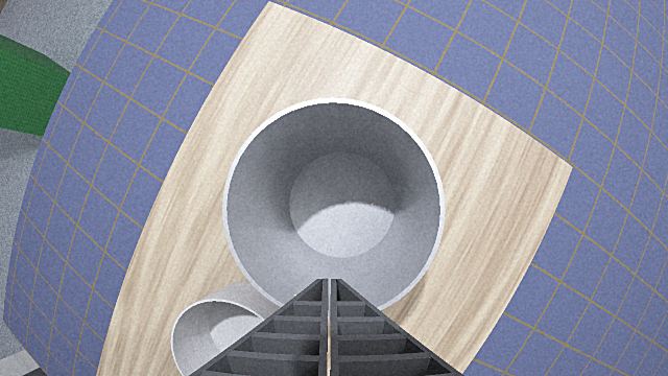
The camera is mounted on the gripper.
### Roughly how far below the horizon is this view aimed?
Approximately 86 deg

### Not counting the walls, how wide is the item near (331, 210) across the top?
Approximately 8.5 cm

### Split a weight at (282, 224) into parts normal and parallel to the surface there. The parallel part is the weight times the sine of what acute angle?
Approximately 83 deg

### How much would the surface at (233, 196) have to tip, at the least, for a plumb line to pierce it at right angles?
Approximately 90 deg

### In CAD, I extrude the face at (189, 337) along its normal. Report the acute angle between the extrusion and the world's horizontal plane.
Approximately 3 deg

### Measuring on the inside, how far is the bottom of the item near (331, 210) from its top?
Approximately 9.7 cm

